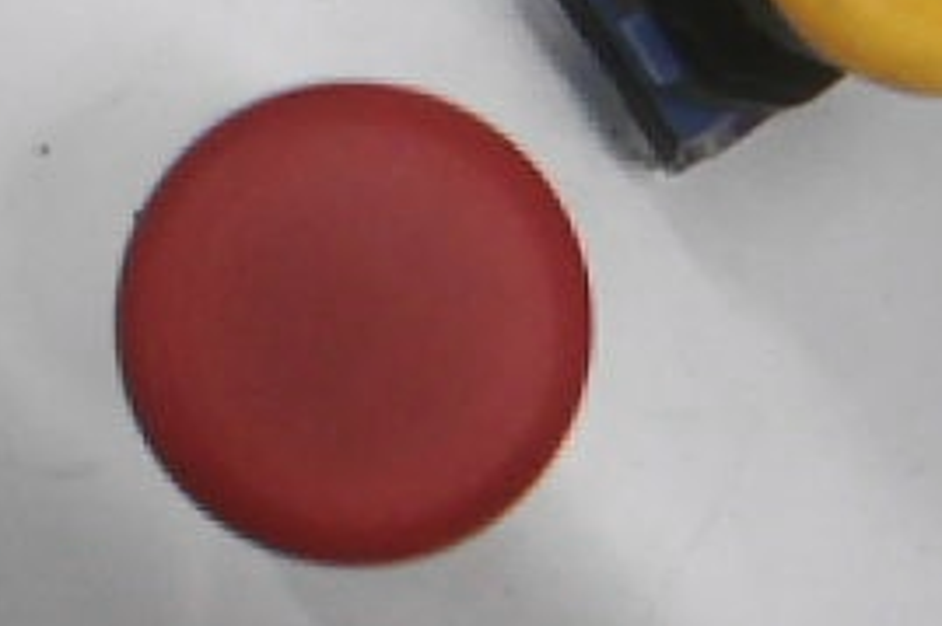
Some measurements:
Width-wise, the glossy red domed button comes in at 38 millimeters.
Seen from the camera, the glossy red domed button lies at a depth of 135 millimeters.
